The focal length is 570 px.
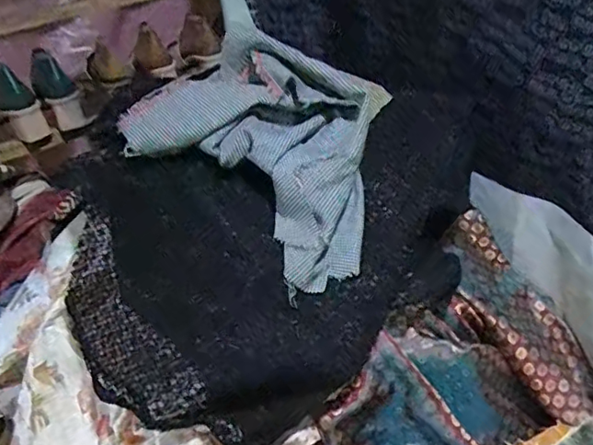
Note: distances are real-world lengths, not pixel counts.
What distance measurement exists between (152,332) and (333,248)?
0.228 metres

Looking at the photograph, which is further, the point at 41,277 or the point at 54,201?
the point at 54,201

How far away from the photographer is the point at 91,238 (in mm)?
746

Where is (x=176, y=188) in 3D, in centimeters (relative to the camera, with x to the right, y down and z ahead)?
(-15.2, -4.2, 71.3)

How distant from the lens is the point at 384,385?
70.7 cm

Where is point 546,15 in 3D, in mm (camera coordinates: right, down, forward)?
(306, -254, 694)

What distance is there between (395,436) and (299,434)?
12.8cm

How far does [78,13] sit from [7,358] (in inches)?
29.90

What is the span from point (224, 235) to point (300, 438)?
266 millimetres

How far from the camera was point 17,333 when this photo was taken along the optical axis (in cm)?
86.5

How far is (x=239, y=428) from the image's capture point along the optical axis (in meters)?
0.652

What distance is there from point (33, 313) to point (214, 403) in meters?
0.386

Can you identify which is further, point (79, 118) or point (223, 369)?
point (79, 118)

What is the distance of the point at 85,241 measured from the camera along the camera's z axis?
0.754 metres

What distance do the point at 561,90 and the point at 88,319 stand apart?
66.6 centimetres

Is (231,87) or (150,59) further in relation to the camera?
(150,59)

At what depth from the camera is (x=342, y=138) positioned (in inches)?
26.00

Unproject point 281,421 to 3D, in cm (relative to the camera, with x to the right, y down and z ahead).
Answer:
(-1.7, 23.3, 66.4)

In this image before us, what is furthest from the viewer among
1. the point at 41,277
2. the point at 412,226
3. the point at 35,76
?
the point at 35,76

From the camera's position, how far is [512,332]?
2.552 feet

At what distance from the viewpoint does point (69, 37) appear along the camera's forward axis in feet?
4.308

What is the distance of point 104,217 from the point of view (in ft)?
2.487

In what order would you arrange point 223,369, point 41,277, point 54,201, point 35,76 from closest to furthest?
point 223,369 → point 41,277 → point 54,201 → point 35,76
